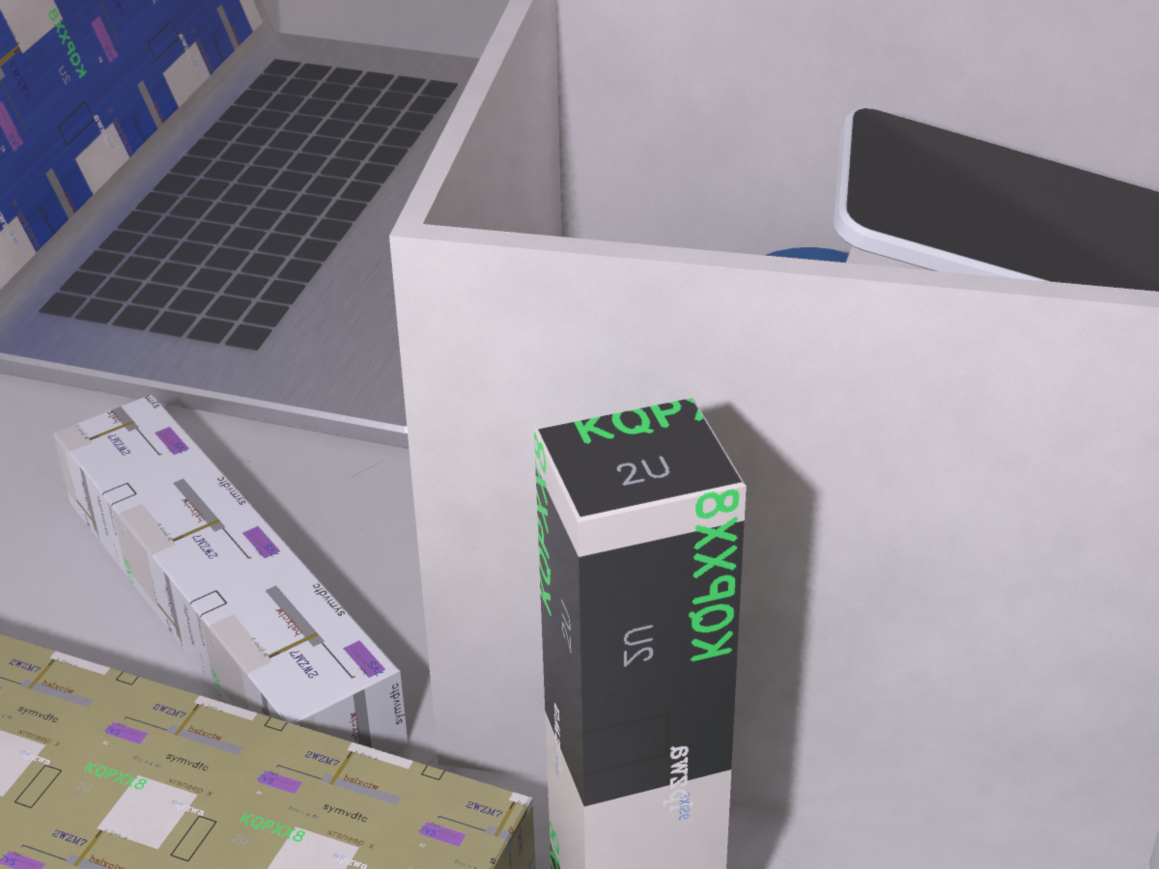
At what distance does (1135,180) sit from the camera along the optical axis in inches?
26.76

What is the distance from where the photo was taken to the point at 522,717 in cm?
63.6

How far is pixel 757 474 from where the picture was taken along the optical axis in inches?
21.66

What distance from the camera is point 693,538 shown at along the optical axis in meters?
0.471

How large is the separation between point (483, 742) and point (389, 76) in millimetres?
505

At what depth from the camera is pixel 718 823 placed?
54.4 cm

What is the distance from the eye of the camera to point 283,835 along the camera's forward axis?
22.30 inches

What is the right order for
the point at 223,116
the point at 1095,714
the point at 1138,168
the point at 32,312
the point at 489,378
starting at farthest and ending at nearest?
the point at 223,116
the point at 32,312
the point at 1138,168
the point at 1095,714
the point at 489,378

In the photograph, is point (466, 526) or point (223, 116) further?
point (223, 116)

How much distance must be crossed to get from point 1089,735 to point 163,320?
0.467m

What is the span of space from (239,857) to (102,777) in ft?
0.188

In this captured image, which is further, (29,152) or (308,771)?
(29,152)

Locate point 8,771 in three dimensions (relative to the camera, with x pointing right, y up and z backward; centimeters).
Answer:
(-18.1, -10.7, -58.8)

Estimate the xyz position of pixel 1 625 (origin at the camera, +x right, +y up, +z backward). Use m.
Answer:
(-0.223, -0.074, -0.718)

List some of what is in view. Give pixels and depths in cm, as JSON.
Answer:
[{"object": "laptop", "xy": [210, 208], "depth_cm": 93.6}]

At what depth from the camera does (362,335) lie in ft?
2.776

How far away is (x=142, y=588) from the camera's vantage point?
2.376ft

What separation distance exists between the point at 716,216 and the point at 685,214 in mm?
12
